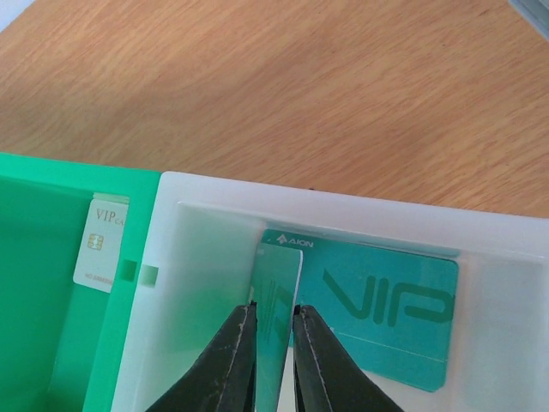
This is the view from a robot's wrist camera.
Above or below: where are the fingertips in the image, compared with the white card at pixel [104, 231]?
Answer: In the image, the fingertips are below the white card at pixel [104, 231].
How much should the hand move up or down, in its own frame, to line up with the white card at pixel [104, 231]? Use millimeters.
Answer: Move the gripper 34 mm down.
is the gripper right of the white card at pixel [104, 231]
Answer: yep
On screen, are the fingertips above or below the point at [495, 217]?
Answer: In the photo, the fingertips are below the point at [495, 217].
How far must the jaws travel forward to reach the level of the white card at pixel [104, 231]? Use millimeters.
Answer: Around 107 mm forward.
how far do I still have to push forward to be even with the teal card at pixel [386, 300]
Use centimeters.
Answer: 4.4 cm or so.
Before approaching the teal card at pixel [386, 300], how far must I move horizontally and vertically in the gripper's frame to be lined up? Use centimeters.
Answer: It's 4.9 cm to the right and 3.1 cm down.
